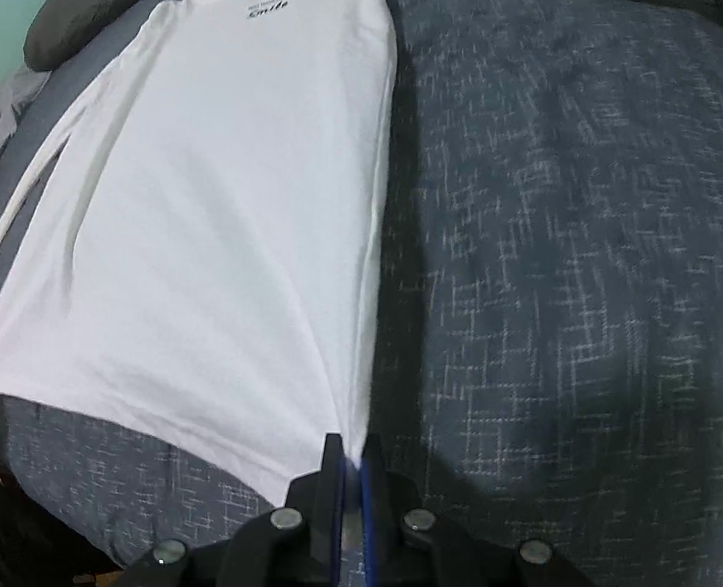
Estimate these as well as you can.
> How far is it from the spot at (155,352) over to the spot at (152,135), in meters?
It's about 0.255m.
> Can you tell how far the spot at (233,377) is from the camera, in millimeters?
I'd estimate 194mm.
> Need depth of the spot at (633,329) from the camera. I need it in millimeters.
131mm from the camera.
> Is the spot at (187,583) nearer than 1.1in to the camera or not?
No.
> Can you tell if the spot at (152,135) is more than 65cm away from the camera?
No.
